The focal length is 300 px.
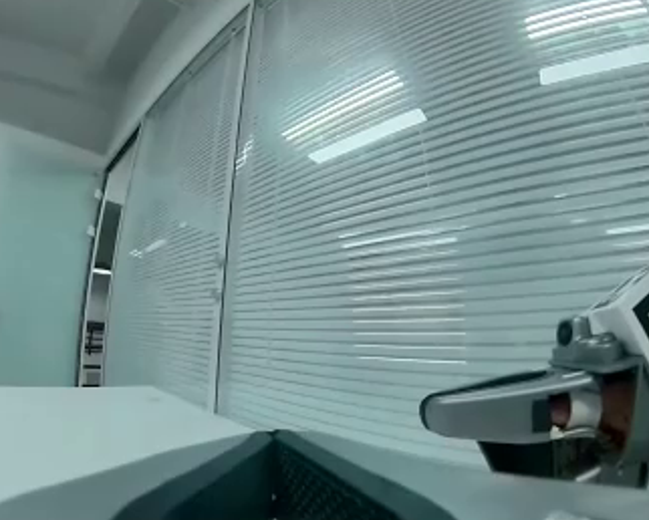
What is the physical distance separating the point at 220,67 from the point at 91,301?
204.2 centimetres

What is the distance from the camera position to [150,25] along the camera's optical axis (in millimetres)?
2038

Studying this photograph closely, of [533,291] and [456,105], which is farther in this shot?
[456,105]

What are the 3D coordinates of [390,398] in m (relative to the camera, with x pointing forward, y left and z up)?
(0.520, -0.124, -0.247)

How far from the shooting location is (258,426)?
0.65m

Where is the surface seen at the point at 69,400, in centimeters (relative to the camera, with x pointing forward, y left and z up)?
(61.3, 70.5, -39.0)

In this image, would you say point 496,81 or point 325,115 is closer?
point 496,81

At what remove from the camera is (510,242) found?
1.541 feet

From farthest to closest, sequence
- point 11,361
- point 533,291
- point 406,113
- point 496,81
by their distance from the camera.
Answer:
1. point 11,361
2. point 406,113
3. point 496,81
4. point 533,291

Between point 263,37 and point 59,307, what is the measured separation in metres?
2.34

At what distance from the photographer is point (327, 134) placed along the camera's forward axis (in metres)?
0.74

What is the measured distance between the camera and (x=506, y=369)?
0.43 meters

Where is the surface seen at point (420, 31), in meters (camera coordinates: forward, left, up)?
(0.642, -0.243, 0.543)

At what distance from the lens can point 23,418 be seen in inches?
16.23

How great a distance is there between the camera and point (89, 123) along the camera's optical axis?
7.248 feet

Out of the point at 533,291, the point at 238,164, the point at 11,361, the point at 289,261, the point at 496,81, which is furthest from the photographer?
the point at 11,361

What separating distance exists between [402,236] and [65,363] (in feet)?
8.51

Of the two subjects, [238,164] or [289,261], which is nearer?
[289,261]

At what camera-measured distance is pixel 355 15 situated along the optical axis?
2.555 ft

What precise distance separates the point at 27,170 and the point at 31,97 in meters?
0.75

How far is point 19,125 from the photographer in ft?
5.53

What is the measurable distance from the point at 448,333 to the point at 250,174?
0.68m

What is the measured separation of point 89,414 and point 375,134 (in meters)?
0.96
